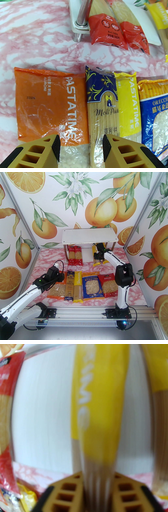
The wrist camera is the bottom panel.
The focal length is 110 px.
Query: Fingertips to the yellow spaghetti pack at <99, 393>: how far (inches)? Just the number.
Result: 2.8
